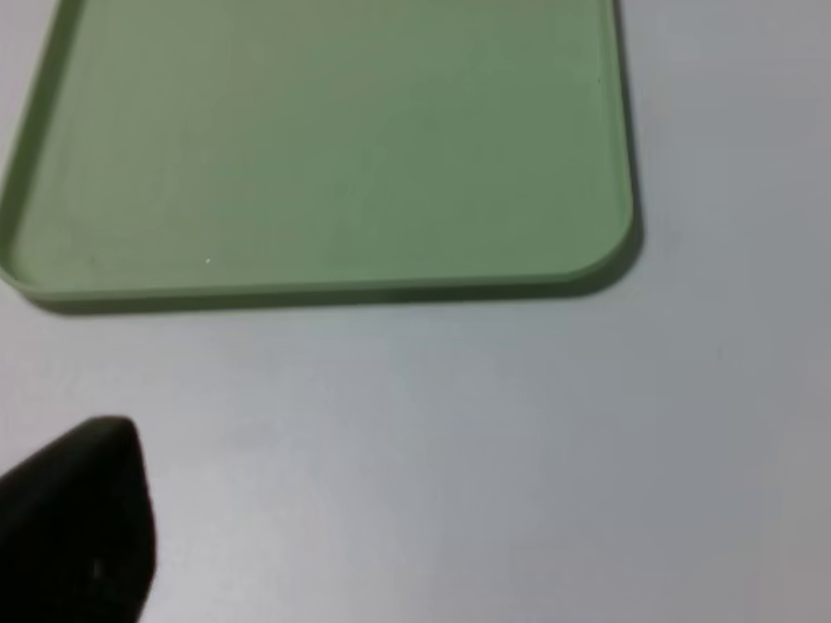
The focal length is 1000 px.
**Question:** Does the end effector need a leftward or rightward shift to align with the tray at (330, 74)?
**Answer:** left

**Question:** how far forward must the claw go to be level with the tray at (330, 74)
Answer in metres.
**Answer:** 0.336

